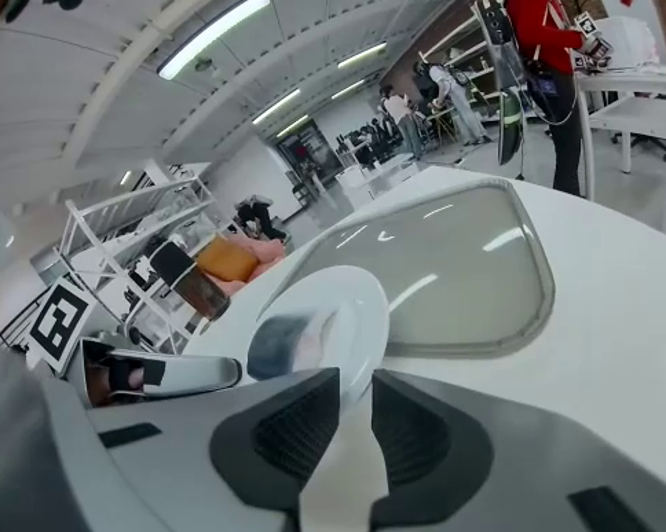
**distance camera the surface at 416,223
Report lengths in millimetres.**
about 274 millimetres

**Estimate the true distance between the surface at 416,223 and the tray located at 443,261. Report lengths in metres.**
about 0.10 metres

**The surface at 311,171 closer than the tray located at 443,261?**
no

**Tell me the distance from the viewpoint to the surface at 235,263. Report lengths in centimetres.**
about 191 centimetres

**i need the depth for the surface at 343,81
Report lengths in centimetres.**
about 408 centimetres

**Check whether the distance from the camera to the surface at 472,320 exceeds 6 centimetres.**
yes

